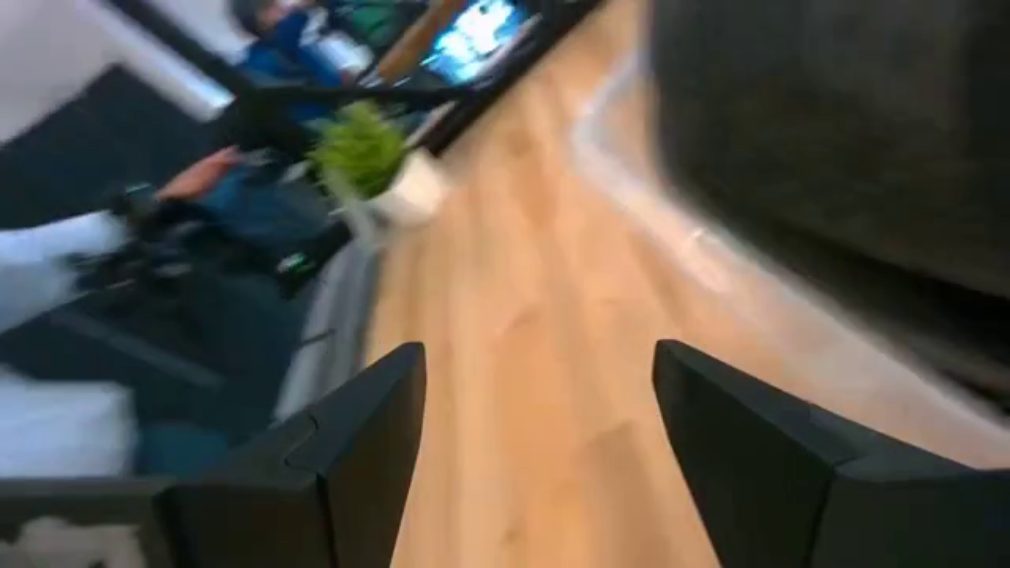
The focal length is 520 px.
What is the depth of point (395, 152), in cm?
59.3
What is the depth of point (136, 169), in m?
2.89
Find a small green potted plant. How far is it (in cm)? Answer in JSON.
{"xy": [363, 158], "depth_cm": 58.0}
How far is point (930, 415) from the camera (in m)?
0.19
